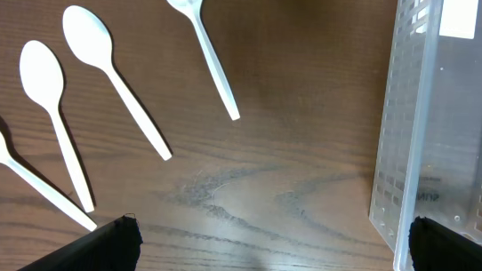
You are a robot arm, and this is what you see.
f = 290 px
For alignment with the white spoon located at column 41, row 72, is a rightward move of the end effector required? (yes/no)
No

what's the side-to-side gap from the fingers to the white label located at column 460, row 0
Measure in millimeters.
Maybe 183 mm right.

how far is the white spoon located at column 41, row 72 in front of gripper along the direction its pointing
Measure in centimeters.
The white spoon located at column 41, row 72 is 19.3 cm ahead.

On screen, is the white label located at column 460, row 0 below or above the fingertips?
The white label located at column 460, row 0 appears above the fingertips in the picture.

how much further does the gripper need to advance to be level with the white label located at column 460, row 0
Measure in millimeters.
234 mm ahead.

